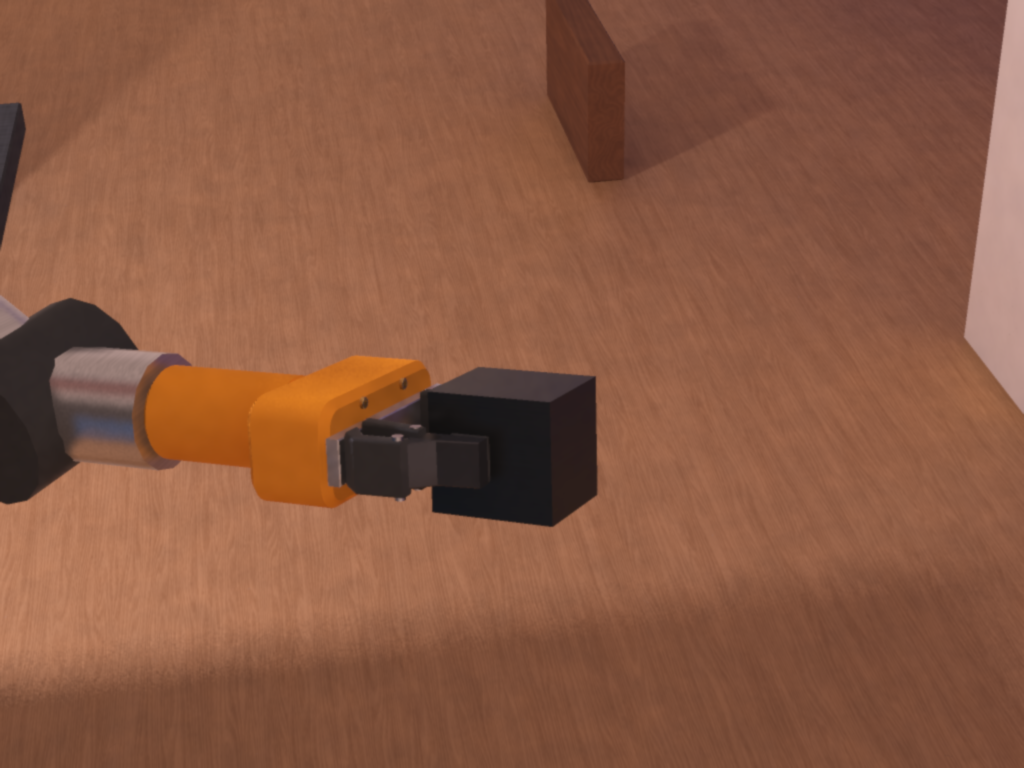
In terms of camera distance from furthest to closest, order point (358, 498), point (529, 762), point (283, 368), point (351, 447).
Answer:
point (283, 368)
point (358, 498)
point (529, 762)
point (351, 447)

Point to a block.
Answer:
(522, 443)

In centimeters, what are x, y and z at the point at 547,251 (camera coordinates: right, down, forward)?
(5.9, -22.2, 288.5)

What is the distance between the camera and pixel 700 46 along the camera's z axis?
3689 mm

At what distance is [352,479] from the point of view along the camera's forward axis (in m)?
0.66

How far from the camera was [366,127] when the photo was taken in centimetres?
335.5

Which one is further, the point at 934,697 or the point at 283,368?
the point at 283,368

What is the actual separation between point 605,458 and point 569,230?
0.70m

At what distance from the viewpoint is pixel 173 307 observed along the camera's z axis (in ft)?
9.02

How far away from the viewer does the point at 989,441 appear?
236.6 centimetres

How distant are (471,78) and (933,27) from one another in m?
1.03

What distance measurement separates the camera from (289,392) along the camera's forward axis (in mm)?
687

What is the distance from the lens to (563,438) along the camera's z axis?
2.176ft

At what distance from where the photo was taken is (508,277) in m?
2.81

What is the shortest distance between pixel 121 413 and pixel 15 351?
6.1 centimetres

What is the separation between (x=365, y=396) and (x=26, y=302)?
2209 mm

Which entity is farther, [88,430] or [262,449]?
[88,430]

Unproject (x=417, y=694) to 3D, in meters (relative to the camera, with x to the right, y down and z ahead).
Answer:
(-0.107, 0.352, 1.954)
